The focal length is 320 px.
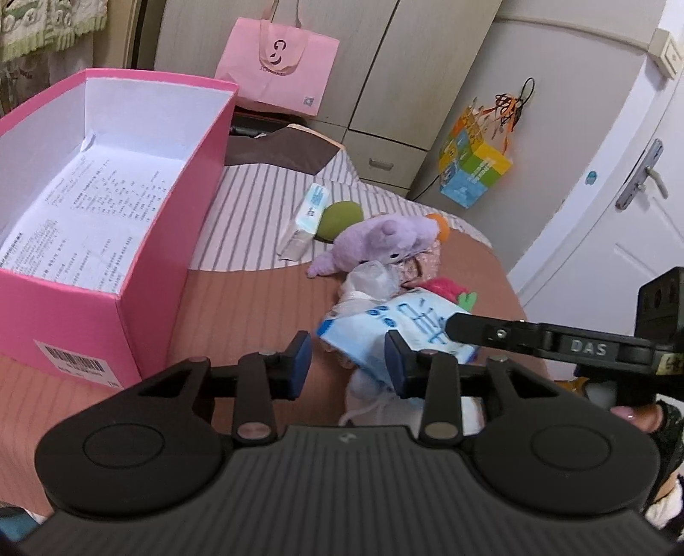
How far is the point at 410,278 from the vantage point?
12.10 inches

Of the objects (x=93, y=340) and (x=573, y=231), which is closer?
(x=93, y=340)

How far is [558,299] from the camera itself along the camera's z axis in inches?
31.27

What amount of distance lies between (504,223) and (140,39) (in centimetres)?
105.8

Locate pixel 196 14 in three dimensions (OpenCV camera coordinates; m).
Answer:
(-0.446, -0.745, 0.652)

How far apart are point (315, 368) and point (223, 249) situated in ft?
0.439

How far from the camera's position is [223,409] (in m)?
0.176

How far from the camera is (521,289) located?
2.509ft

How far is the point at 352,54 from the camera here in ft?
2.803

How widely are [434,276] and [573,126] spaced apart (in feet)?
1.949

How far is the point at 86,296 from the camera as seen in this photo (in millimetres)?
85

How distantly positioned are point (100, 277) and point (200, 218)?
10.3 centimetres

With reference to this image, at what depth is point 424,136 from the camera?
3.698ft

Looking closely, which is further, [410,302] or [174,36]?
[174,36]

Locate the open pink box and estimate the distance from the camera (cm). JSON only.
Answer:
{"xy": [107, 239], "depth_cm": 22.2}

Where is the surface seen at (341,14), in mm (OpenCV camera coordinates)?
(-12, -757, 749)

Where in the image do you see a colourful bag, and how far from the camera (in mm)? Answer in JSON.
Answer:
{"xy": [472, 164], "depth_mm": 750}

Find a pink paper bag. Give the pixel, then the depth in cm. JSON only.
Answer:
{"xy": [278, 63], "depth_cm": 74.7}

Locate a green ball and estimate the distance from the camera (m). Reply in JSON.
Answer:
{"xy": [340, 218], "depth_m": 0.319}

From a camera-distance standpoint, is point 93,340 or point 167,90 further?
point 167,90

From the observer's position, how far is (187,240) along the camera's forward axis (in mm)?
215
